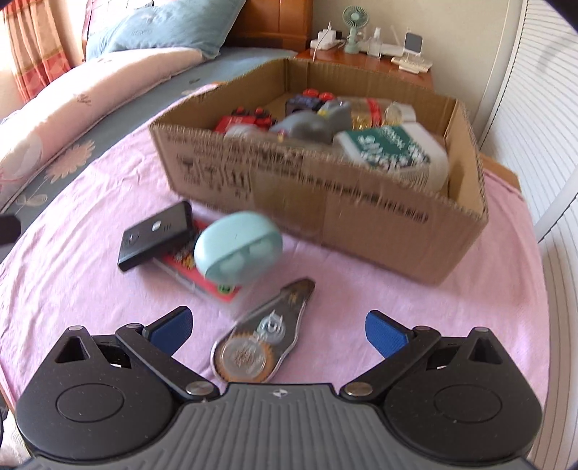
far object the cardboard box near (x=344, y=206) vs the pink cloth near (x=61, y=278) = pink cloth
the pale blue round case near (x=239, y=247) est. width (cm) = 6
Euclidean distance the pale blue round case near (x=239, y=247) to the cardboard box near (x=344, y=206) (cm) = 7
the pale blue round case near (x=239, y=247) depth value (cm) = 16
